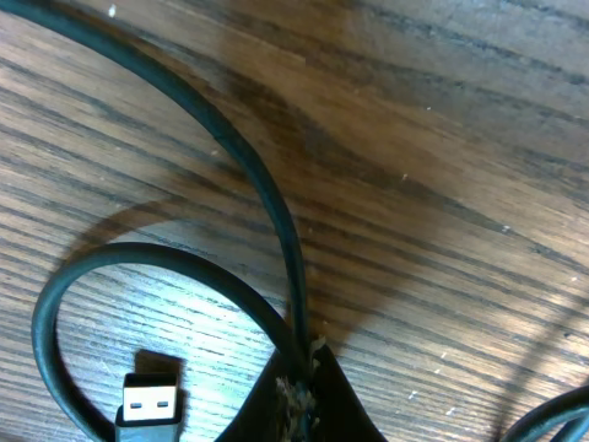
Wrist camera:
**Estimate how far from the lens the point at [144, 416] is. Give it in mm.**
101

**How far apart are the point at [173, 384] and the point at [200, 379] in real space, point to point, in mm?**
6

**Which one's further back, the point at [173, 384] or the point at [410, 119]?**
point at [173, 384]

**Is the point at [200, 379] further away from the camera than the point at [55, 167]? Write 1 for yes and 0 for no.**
1

